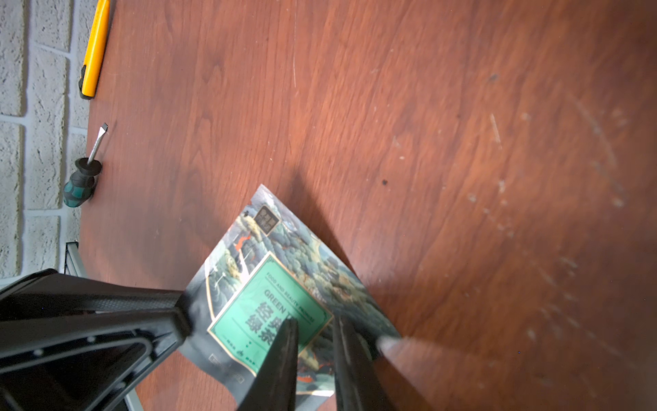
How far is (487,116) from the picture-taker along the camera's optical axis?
0.227 feet

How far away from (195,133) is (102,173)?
25.3cm

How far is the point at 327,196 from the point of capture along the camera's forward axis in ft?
0.332

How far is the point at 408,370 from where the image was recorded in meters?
0.082

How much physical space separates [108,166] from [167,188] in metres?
0.177

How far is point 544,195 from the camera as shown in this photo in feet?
0.204

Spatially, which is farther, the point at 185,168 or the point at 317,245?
the point at 185,168

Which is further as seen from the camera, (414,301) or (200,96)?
(200,96)

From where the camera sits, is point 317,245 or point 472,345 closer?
point 472,345

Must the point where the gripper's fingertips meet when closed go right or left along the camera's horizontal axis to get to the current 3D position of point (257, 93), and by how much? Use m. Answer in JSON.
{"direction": "left", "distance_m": 0.033}

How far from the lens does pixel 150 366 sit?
0.387 feet

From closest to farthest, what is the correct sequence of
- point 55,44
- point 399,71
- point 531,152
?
point 531,152
point 399,71
point 55,44

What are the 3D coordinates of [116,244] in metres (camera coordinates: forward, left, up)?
(0.274, 0.238, -0.048)

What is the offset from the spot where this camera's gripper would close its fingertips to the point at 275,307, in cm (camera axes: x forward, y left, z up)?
(0.3, 1.8, 0.9)

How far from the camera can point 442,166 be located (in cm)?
7.6

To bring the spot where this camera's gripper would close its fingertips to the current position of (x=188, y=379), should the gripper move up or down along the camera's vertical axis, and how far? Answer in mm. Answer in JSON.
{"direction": "down", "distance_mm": 73}

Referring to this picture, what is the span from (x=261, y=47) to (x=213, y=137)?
2.40 inches

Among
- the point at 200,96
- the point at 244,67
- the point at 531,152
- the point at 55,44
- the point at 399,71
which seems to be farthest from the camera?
the point at 55,44

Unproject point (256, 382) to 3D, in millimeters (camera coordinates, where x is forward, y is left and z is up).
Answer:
(66, 17, -48)

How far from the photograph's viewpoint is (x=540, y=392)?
0.063 m

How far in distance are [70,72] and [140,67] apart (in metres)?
0.302

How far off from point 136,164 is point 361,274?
0.256m

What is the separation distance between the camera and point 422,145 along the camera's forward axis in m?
0.079

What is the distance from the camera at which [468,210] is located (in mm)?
72

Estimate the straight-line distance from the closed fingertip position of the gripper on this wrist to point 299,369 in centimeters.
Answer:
2.0

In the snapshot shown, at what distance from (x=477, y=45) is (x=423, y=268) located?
68 mm

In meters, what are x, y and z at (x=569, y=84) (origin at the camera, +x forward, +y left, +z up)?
(0.059, -0.065, 0.028)
